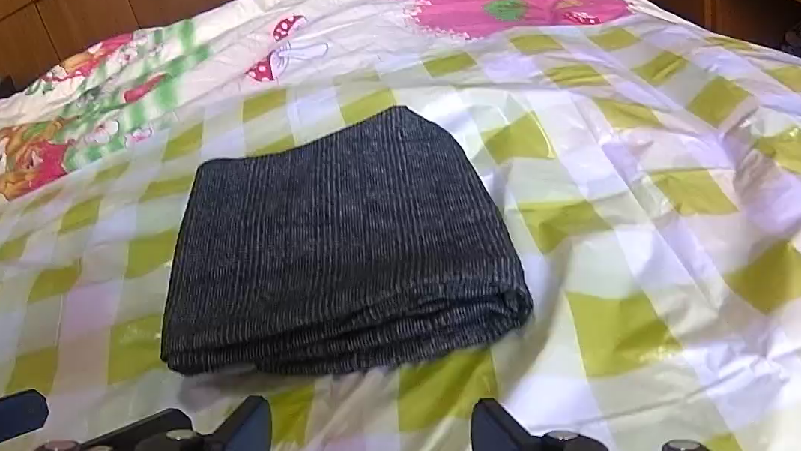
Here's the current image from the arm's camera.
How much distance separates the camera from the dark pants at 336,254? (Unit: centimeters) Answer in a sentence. Relative to the camera, the dark pants at 336,254 sits at a depth of 36.1 centimeters.
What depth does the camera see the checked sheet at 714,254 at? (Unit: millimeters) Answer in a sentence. Looking through the camera, the checked sheet at 714,254 is about 302 millimeters away.
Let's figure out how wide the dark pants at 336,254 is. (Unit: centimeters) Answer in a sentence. In reality, the dark pants at 336,254 is 22.1 centimeters wide.
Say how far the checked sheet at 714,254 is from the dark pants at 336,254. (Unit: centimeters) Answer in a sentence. The direct distance between the checked sheet at 714,254 and the dark pants at 336,254 works out to 24.3 centimeters.
